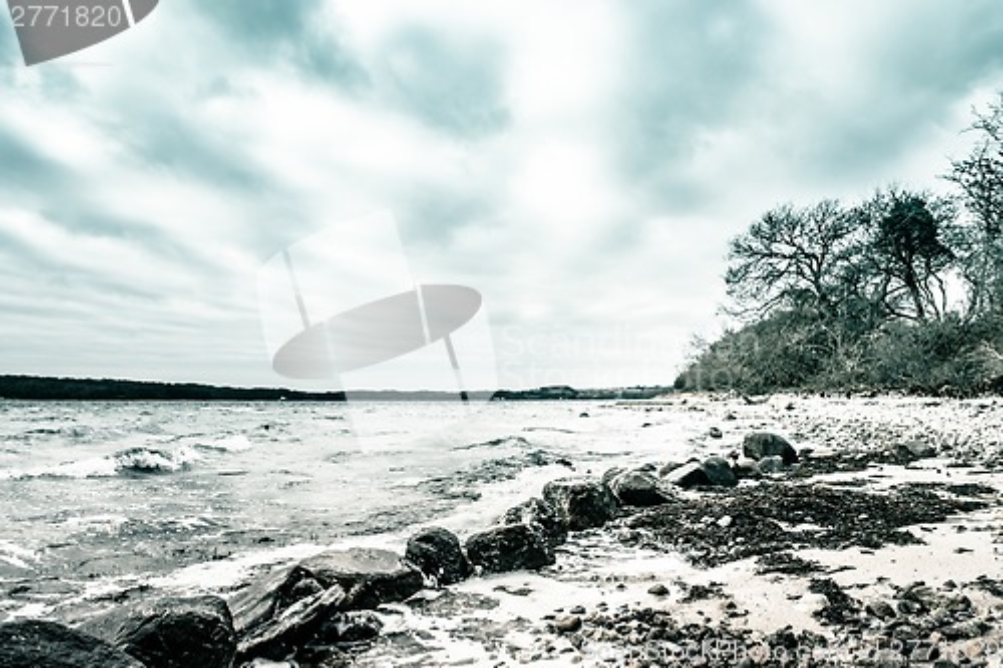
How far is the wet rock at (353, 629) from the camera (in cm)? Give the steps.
Opposite edges: (317, 632), (383, 626)
True size: about 37.8 cm
Size in the image = sqrt((383 - 317)^2 + (632 - 626)^2) = 66 px
Focal length: about 590 px
Depth = focal length * true size / size in the image = 590 * 37.8 / 66 = 337.9 cm
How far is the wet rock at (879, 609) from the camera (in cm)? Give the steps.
Opposite edges: (866, 603), (895, 617)
True size: about 15.6 cm
Size in the image = sqrt((895 - 866)^2 + (617 - 603)^2) = 32 px
Depth = focal length * true size / size in the image = 590 * 15.6 / 32 = 287.6 cm
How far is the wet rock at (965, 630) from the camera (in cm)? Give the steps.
Opposite edges: (941, 635), (990, 627)
True size: about 21.2 cm
Size in the image = sqrt((990 - 941)^2 + (635 - 627)^2) = 50 px
Depth = focal length * true size / size in the image = 590 * 21.2 / 50 = 250.2 cm
